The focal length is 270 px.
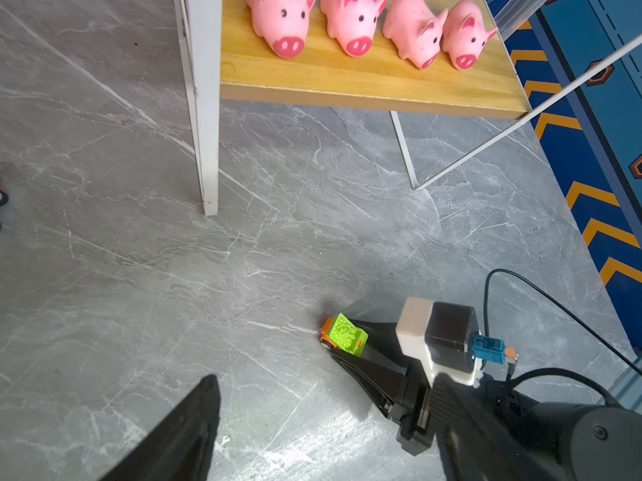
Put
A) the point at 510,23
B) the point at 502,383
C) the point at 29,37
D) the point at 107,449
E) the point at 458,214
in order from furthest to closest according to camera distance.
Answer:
the point at 510,23
the point at 458,214
the point at 29,37
the point at 502,383
the point at 107,449

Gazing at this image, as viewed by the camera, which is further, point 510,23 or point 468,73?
point 510,23

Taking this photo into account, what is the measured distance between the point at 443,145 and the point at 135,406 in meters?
0.50

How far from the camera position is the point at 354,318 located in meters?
0.31

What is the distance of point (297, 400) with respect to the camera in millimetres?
264

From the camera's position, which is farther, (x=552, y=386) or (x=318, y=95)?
(x=552, y=386)

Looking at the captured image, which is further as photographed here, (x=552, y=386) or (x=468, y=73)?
(x=552, y=386)

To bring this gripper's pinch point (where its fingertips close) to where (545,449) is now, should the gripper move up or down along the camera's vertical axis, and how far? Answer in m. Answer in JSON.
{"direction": "down", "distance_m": 0.070}

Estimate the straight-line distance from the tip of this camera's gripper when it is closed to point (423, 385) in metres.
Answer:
0.17

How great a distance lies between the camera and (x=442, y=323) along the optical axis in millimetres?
175

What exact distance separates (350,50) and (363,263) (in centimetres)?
21.4

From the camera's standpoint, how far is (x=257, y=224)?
29.3 cm

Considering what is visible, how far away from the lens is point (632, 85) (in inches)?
18.98

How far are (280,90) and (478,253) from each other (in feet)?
1.26

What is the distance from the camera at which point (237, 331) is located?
0.26 metres

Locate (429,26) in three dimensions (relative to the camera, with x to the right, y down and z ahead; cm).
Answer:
(7.1, -13.1, 17.2)

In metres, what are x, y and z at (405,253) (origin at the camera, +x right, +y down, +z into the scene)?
(0.113, 0.016, 0.357)

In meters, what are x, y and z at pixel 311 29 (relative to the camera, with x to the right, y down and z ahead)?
(-0.006, -0.124, 0.168)

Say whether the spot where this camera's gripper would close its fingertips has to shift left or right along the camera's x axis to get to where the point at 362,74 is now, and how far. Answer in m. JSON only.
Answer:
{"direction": "right", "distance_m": 0.026}

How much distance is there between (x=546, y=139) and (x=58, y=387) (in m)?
0.89

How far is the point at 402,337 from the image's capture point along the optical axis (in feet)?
0.60

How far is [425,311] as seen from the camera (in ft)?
0.60

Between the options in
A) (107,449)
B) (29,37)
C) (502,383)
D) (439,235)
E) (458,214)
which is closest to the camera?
(107,449)

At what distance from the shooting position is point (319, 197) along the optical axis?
12.99 inches

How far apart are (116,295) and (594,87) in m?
0.85

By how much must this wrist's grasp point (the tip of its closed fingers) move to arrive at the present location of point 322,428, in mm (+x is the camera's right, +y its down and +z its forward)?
(0, 122, 171)

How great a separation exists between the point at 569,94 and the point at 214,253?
0.77m
